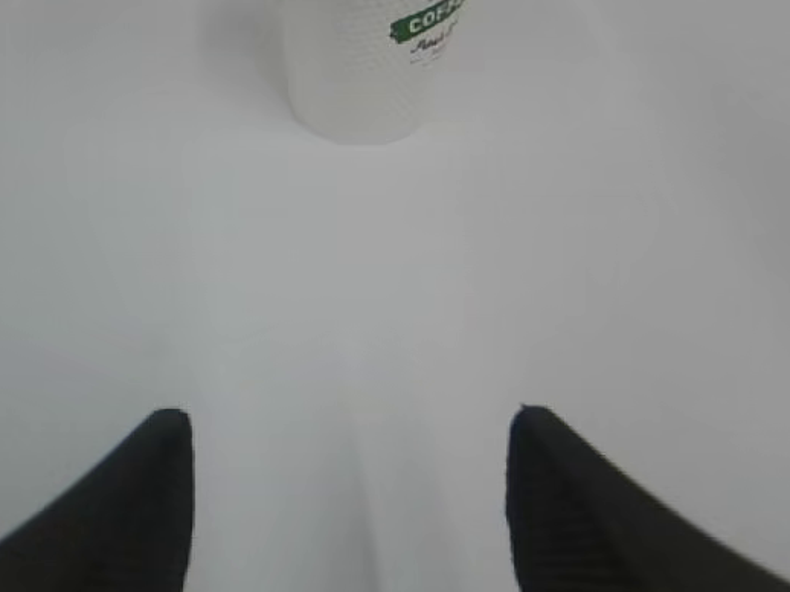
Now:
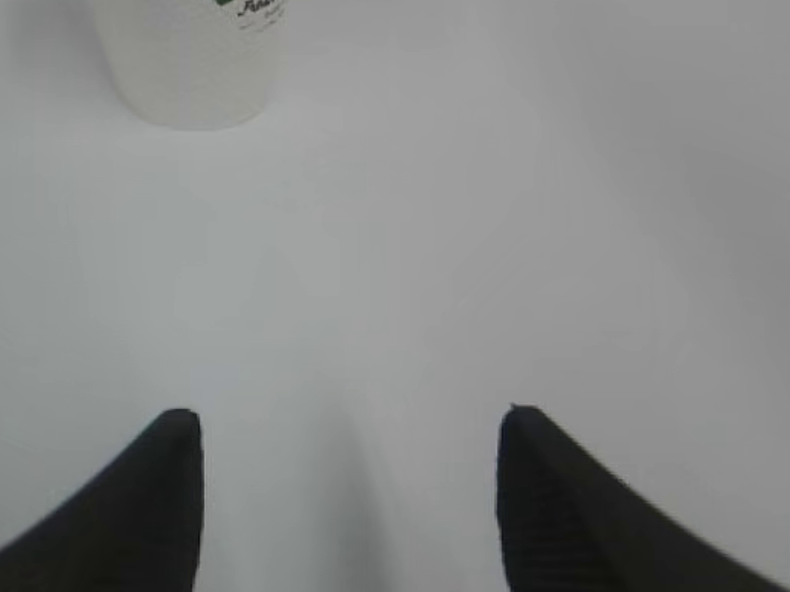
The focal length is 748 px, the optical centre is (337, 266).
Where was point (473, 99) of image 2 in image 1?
[609, 139]
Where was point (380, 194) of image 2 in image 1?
[515, 220]
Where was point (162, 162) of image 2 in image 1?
[324, 172]
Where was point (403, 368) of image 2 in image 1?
[527, 379]
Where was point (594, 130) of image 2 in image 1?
[723, 179]
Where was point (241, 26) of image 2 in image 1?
[412, 61]
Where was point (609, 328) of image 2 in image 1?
[721, 367]
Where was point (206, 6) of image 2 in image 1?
[386, 44]
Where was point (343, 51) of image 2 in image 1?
[490, 83]
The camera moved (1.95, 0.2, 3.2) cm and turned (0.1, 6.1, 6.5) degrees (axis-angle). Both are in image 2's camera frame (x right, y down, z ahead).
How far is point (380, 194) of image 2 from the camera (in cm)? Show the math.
Match in image 1: (515, 220)
Lens distortion: small
Corrected for the turn = (515, 220) rotated by (-0.1, -6.1, -6.5) degrees = (427, 207)
Parallax in x = 427 - 380 = 47 px
Pixels from centre = 427 - 337 = 90 px
Depth = (focal length * move right - pixels from centre * move ahead) / parallax = (748 * 1.95 - 90 * 3.2) / 47 = (1458.6 - 288) / 47 = 1170.6 / 47 = 24.9 cm
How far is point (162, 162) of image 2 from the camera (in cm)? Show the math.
Match in image 1: (324, 172)
Lens distortion: small
Corrected for the turn = (324, 172) rotated by (-0.1, -6.1, -6.5) degrees = (233, 179)
Parallax in x = 233 - 162 = 71 px
Pixels from centre = 233 - 337 = -104 px
Depth = (focal length * move right - pixels from centre * move ahead) / parallax = (748 * 1.95 - (-104) * 3.2) / 71 = (1458.6 - (-332.8)) / 71 = 1791.4 / 71 = 25.2 cm
